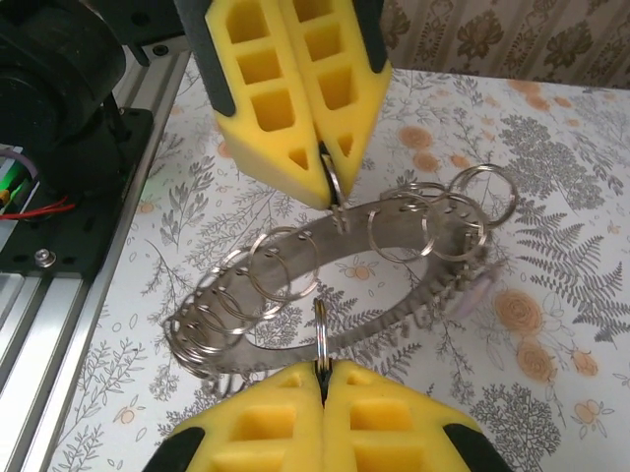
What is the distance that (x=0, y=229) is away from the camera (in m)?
0.31

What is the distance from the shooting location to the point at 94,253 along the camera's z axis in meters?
0.29

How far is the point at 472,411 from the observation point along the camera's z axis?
25.9 centimetres

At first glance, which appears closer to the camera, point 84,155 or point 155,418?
point 155,418

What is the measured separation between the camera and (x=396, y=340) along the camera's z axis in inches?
11.20

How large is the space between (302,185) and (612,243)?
15.21 inches

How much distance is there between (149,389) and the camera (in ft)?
0.81

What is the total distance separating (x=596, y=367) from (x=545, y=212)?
0.15 meters

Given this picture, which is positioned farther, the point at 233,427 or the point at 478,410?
the point at 478,410

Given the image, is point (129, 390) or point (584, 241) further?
point (584, 241)

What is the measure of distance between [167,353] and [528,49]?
0.65 metres

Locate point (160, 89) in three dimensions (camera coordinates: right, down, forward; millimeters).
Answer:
(-180, -168, 438)

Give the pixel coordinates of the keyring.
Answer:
(353,218)

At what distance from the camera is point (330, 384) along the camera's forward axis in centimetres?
7.7

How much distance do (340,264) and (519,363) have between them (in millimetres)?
154

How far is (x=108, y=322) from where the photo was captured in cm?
27.1

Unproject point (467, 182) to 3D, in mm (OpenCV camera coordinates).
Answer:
(143, -51, 366)

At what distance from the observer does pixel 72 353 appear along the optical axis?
25.8 cm
